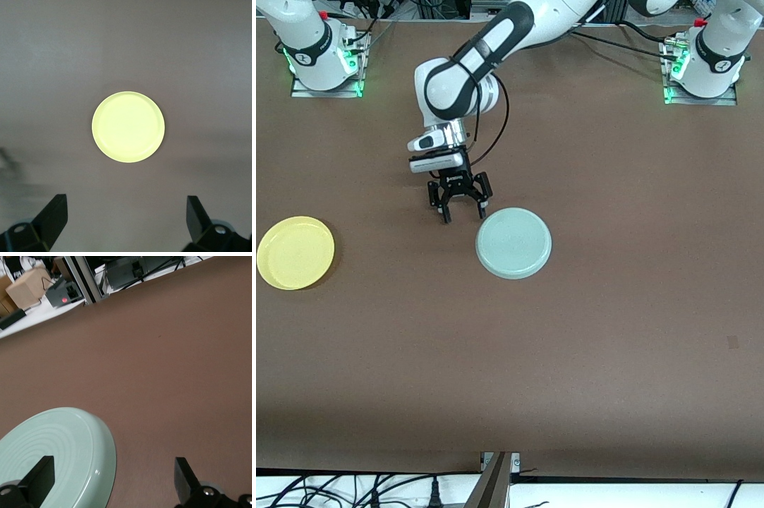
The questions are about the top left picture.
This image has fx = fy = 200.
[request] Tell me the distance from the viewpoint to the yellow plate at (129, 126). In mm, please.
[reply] 525
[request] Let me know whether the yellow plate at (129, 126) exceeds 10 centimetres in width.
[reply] yes
